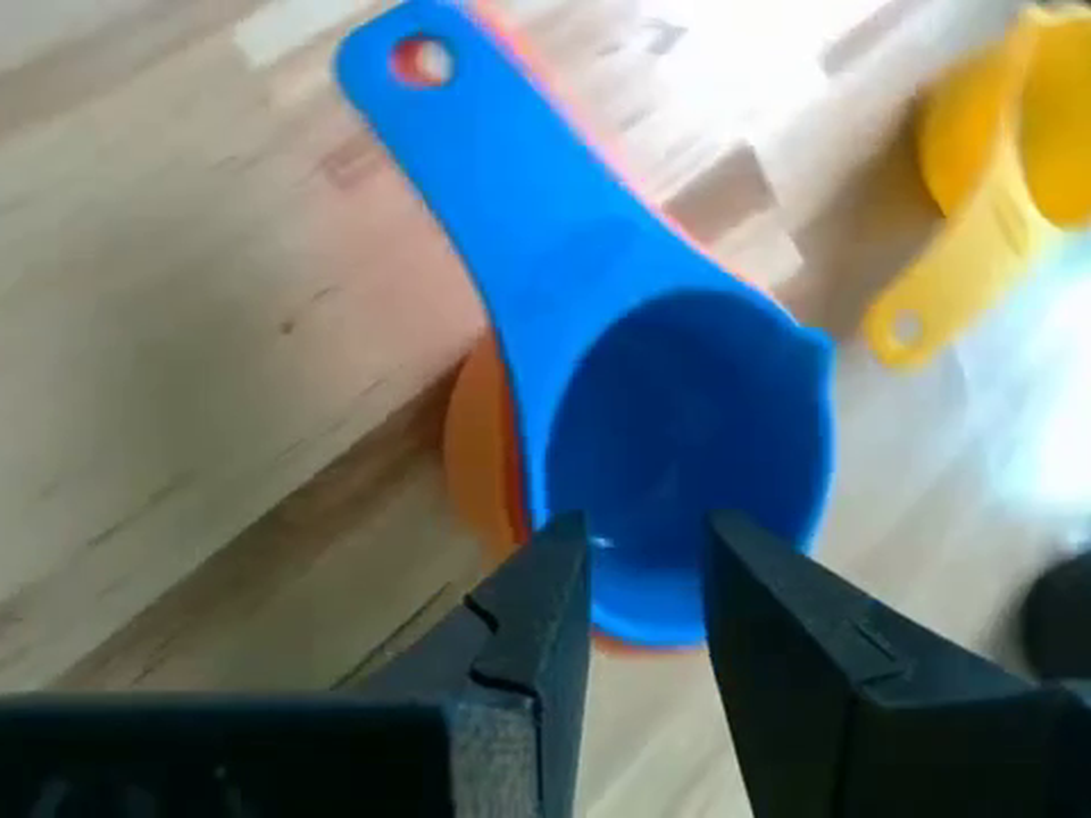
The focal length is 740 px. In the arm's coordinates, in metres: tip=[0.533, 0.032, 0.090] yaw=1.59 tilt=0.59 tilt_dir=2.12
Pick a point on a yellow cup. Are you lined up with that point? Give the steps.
Yellow cup: at (994, 146)
Where the gripper would land: (480, 474)
Gap right in the picture ≈ 0.158 m
Gap up in the picture ≈ 0.090 m
Picture right, in the arm's axes = (cos(yaw), sin(yaw)) = (cos(1.59), sin(1.59)) = (-0.019, 1.000)
Picture up, in the arm's axes = (-sin(yaw), cos(yaw)) = (-1.000, -0.019)
Move = gap right × picture right + gap up × picture up = 0.158 × (-0.019, 1.000) + 0.090 × (-1.000, -0.019) = (-0.093, 0.156) m
Goal = tip + move = (0.533, 0.032) + (-0.093, 0.156) = (0.440, 0.188) m
Length of the move = √((-0.093)² + 0.156²) = 0.182 m
Lined up (within 0.02 m)? 0.182 ≥ 0.02, so no
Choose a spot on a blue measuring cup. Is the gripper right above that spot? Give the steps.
Blue measuring cup: at (667, 371)
Where the gripper would land: (480, 474)
Gap right in the picture ≈ 0.043 m
Gap up in the picture ≈ 0.023 m
Picture right, in the arm's axes = (cos(yaw), sin(yaw)) = (cos(1.59), sin(1.59)) = (-0.019, 1.000)
Picture up, in the arm's axes = (-sin(yaw), cos(yaw)) = (-1.000, -0.019)
Move = gap right × picture right + gap up × picture up = 0.043 × (-0.019, 1.000) + 0.023 × (-1.000, -0.019) = (-0.024, 0.043) m
Goal = tip + move = (0.533, 0.032) + (-0.024, 0.043) = (0.509, 0.075) m
Length of the move = √((-0.024)² + 0.043²) = 0.049 m
Lined up (within 0.02 m)? 0.049 ≥ 0.02, so no
